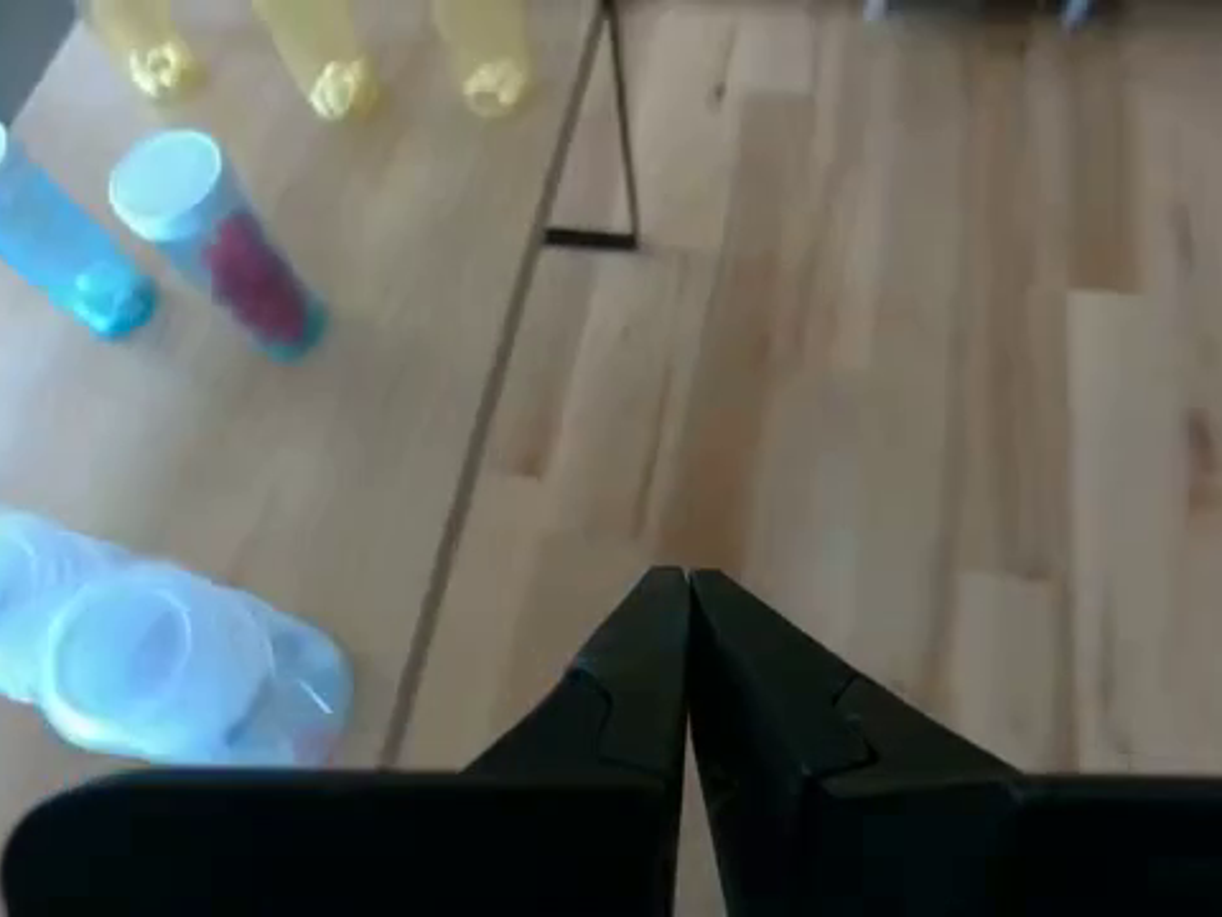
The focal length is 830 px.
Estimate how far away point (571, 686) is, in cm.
7.2
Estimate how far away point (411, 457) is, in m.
0.215
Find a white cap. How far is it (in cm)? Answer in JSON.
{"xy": [174, 189], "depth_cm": 18.4}
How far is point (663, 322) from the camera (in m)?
0.395
